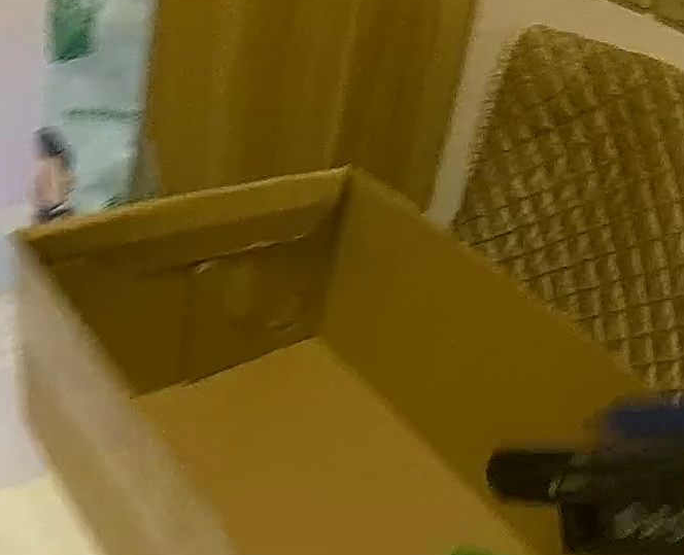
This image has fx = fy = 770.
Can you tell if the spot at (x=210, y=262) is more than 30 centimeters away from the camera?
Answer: Yes
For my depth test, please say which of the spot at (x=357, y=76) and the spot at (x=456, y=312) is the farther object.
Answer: spot at (x=357, y=76)
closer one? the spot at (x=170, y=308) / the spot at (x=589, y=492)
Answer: spot at (x=589, y=492)
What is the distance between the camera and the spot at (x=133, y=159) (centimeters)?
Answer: 43.3
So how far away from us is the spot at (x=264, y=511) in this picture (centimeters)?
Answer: 39.1
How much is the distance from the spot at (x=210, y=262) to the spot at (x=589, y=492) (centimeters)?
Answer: 27.0
